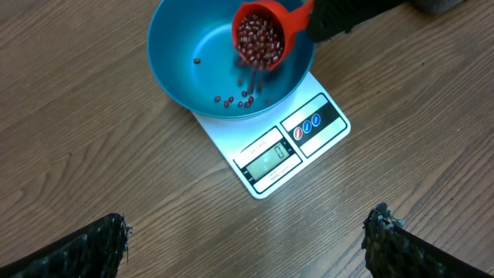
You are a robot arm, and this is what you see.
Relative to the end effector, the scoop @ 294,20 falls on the right.
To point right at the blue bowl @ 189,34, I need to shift 7.0 cm to the left and 5.3 cm up.
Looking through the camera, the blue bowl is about 30.1 cm away.
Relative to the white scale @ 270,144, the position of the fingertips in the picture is lower.
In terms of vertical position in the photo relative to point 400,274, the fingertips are further up.
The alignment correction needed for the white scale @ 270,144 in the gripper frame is 2.8 cm to the right and 6.8 cm down.
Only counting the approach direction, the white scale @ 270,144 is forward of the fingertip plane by 20.3 cm.
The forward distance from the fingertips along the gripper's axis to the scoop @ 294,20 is 16.6 cm.
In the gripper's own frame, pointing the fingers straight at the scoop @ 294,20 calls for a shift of 4.0 cm to the right and 7.0 cm up.
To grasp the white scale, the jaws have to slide right.
